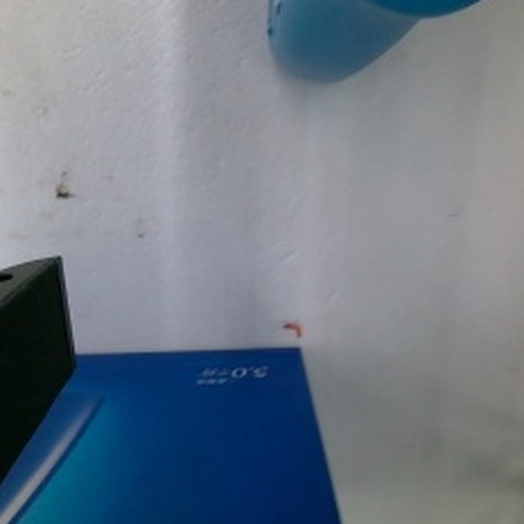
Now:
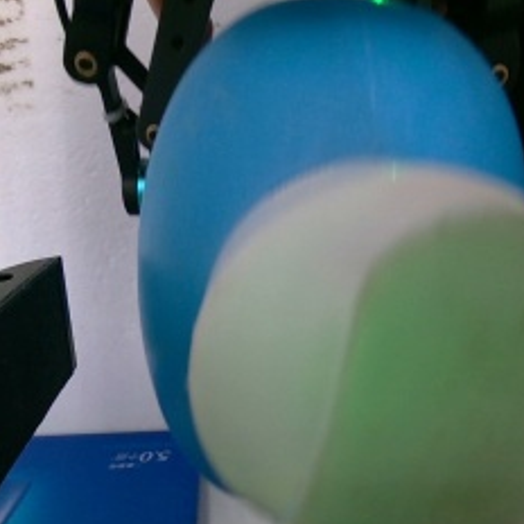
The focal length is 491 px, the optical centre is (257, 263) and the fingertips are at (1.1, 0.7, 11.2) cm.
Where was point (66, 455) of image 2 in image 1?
[141, 371]
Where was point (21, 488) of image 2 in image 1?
[90, 406]
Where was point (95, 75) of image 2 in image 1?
out of view
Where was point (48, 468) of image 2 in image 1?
[122, 384]
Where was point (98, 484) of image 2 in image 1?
[182, 400]
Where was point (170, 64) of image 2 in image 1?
out of view
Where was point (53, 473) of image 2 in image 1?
[128, 389]
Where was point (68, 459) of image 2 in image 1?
[145, 375]
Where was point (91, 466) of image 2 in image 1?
[173, 382]
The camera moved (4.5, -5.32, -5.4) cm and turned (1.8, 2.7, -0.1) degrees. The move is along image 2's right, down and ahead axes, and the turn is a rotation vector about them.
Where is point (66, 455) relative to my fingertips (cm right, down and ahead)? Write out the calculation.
In image 1: (141, 371)
Lens distortion: small
With the camera's turn undone = (141, 371) rotated by (-1.8, -2.7, 0.1) degrees = (115, 389)
Parallax in y = 389 − 455 = -66 px
Pixels from centre = 389 − 263 = 126 px
Depth = (focal length × move down − pixels from centre × move ahead) / parallax = (491 × (-5.32) − 126 × (-5.4)) / (-66) = (-2612.12 − (-680.4)) / (-66) = -1931.72 / (-66) = 29.3 cm
Right of the camera = (x − centre x) × depth / focal length = (66 − 257) × 29.3 / 491 = -11.4 cm
Down from the camera = (y − centre y) × depth / focal length = (455 − 263) × 29.3 / 491 = 11.5 cm
From the fingertips = (right, down, depth) − fingertips = (-11.4, 11.5, 29.3) − (1.1, 0.7, 11.2) = (-12.5, 10.8, 18.1) cm
Between the fingers? no
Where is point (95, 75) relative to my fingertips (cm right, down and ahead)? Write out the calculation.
In image 1: out of view, so can't triangulate
Depth ≈ 12.5 cm
Right of the camera = (x − centre x) × depth / focal length = (95 − 257) × 12.5 / 491 = -4.1 cm
Down from the camera = (y − centre y) × depth / focal length = (75 − 263) × 12.5 / 491 = -4.8 cm
From the fingertips = (right, down, depth) − fingertips = (-4.1, -4.8, 12.5) − (1.1, 0.7, 11.2) = (-5.2, -5.5, 1.3) cm
Between the fingers? no
